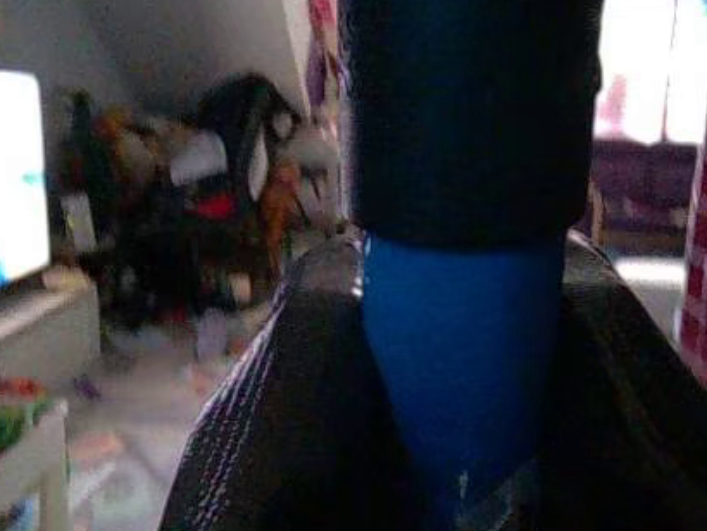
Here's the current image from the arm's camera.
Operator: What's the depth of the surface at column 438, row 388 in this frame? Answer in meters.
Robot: 0.064
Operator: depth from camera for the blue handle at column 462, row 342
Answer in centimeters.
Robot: 6.2
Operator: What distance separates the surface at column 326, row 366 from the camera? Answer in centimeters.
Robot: 6.3
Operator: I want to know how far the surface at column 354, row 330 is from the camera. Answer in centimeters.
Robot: 6.8
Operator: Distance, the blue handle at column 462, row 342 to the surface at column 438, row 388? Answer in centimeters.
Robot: 0.5
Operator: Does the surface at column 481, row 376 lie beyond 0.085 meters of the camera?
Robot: No
